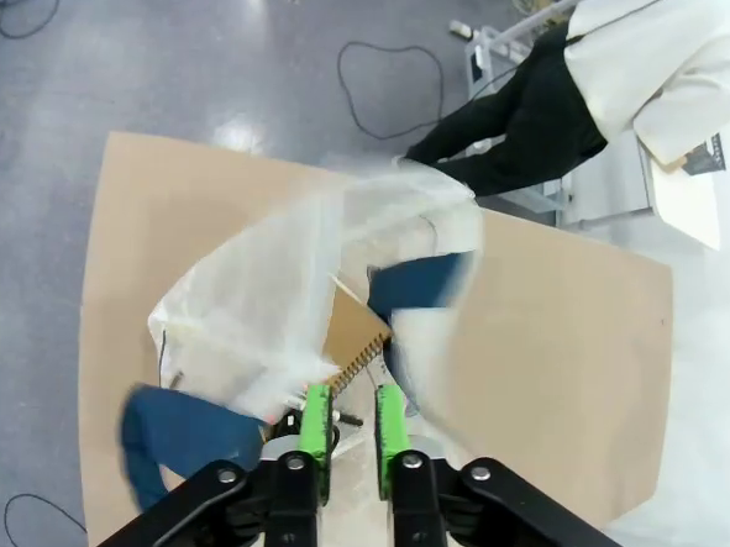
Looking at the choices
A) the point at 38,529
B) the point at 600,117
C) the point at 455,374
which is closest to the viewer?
the point at 455,374

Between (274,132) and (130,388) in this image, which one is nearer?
(130,388)

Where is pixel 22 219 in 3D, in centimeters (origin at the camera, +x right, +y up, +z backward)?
(-105.2, 17.6, -108.9)

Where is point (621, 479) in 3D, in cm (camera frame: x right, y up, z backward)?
(56.5, -44.6, -79.4)

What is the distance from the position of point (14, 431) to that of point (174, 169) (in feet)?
3.847

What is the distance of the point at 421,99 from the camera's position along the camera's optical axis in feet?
5.867

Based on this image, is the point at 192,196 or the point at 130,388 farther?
the point at 192,196

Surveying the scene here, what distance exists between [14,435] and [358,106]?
1667mm

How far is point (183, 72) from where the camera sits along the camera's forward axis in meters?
1.343

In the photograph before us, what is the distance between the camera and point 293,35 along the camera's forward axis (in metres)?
1.545

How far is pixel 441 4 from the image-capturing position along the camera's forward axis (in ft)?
6.411

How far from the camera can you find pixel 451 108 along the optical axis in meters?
1.861

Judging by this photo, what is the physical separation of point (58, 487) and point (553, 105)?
5.740 feet

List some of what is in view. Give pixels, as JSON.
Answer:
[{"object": "blue handles", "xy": [416, 283]}, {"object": "bag", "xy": [305, 289]}]

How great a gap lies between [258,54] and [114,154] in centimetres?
123.9

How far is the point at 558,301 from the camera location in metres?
0.729

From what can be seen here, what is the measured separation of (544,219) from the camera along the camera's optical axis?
2.017 m

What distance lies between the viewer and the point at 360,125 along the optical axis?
1.629m
